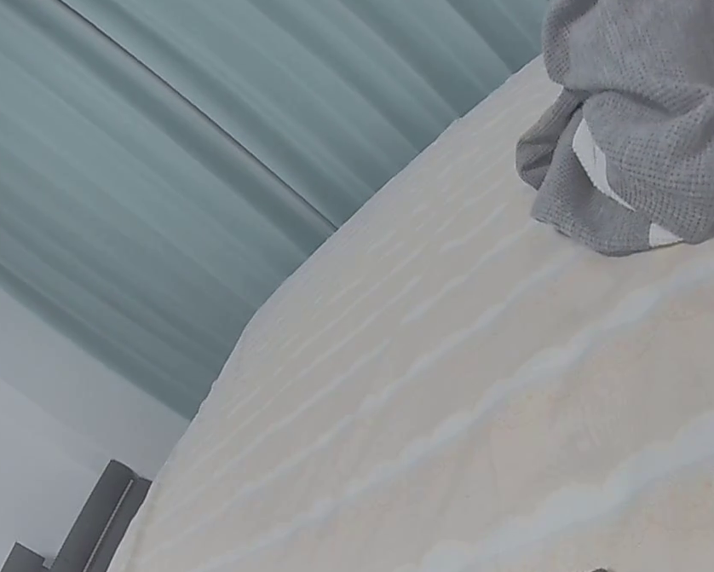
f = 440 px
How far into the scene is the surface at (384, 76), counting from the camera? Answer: Its depth is about 133.9 centimeters.
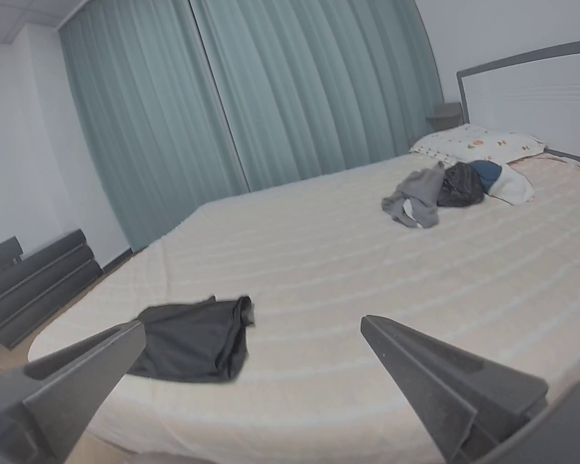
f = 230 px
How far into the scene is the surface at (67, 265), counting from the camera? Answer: Its depth is about 157.8 centimeters.
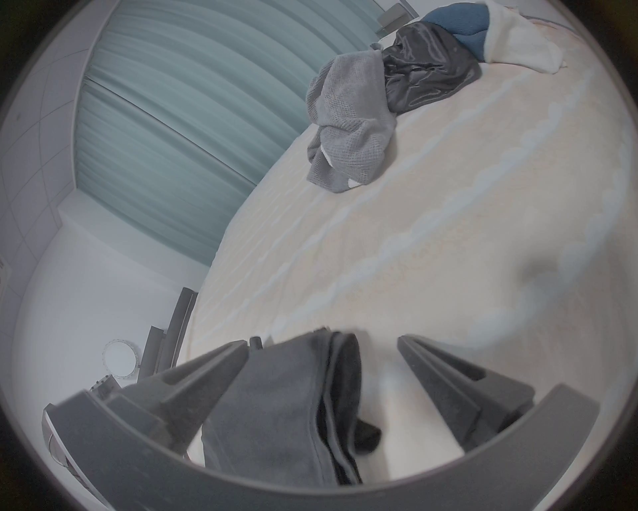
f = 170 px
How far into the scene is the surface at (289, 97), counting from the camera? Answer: Its depth is about 92.8 centimeters.
